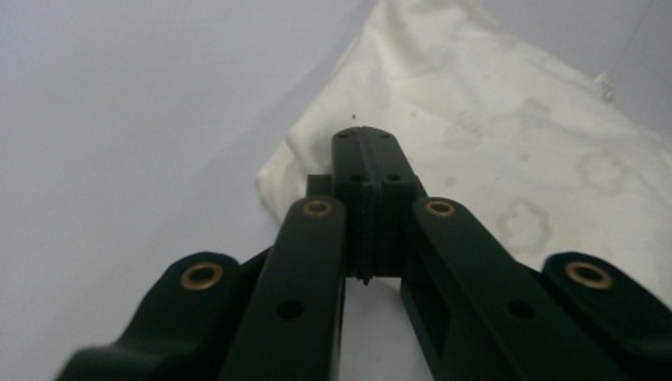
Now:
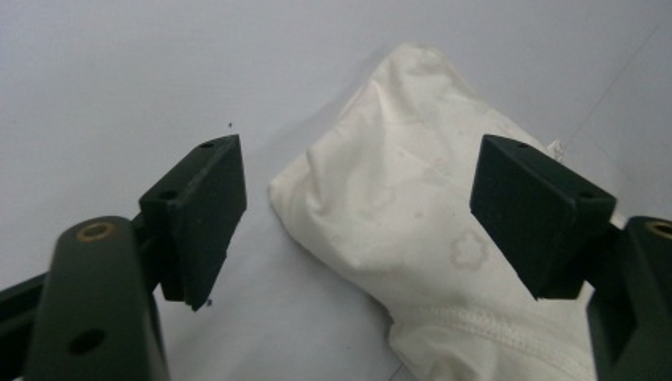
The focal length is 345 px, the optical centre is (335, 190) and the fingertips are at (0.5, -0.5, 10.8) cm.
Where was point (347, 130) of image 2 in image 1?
[334, 99]
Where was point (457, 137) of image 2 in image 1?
[482, 82]
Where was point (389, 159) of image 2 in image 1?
[399, 122]
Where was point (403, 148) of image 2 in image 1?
[415, 106]
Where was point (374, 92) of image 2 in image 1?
[371, 42]
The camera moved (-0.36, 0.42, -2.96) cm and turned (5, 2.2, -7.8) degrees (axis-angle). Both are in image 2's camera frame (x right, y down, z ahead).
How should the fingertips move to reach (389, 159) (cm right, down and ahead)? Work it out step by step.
In image 1: (399, 122)
Lens distortion: small
Corrected for the turn = (399, 122) rotated by (-5, -2.2, 7.8) degrees = (391, 161)
Disparity in x = 391 - 389 = 2 px, too small to triangulate
Depth by eye ~ 16.8 cm
Right of the camera = (x - centre x) * depth / focal length = (389 - 335) * 16.8 / 345 = 2.6 cm
Down from the camera = (y - centre y) * depth / focal length = (159 - 190) * 16.8 / 345 = -1.5 cm
Offset = (right, down, depth) - fingertips = (2.6, -1.5, 16.8) - (0.5, -0.5, 10.8) = (2.1, -1.0, 6.0) cm
Is that point where the fingertips would close? no
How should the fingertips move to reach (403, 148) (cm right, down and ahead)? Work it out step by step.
In image 1: (415, 106)
Lens distortion: small
Corrected for the turn = (415, 106) rotated by (-5, -2.2, 7.8) degrees = (408, 148)
Disparity in x = 408 - 403 = 5 px, too small to triangulate
Depth by eye ~ 17.3 cm
Right of the camera = (x - centre x) * depth / focal length = (403 - 335) * 17.3 / 345 = 3.4 cm
Down from the camera = (y - centre y) * depth / focal length = (148 - 190) * 17.3 / 345 = -2.1 cm
Offset = (right, down, depth) - fingertips = (3.4, -2.1, 17.3) - (0.5, -0.5, 10.8) = (2.9, -1.6, 6.5) cm
Is that point where the fingertips would close? no
